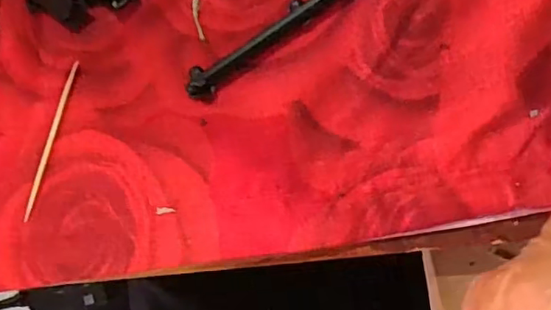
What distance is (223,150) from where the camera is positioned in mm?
217

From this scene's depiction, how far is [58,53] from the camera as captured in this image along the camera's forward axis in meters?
0.220

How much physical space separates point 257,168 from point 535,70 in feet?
0.357

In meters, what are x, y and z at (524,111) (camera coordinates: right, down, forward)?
(0.092, -0.016, 0.212)

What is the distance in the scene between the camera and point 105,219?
219 millimetres

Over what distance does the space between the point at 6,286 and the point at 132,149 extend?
0.068m

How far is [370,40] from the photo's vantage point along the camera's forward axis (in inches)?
8.47

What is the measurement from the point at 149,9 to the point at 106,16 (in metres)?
0.017

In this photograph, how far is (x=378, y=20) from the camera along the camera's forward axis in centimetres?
21.5

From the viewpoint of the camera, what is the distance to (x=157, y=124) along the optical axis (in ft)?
0.718

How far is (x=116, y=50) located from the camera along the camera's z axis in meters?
0.221

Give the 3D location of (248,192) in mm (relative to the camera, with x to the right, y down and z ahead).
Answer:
(-10, 14, 215)

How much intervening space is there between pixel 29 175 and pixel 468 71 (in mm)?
169

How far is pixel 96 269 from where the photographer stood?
0.217 metres

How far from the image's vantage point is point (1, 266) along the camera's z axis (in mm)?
217

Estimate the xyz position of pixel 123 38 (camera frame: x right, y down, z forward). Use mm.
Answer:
(-57, -43, 221)

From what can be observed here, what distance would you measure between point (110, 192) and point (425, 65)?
127 mm

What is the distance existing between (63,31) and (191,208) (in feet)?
0.269
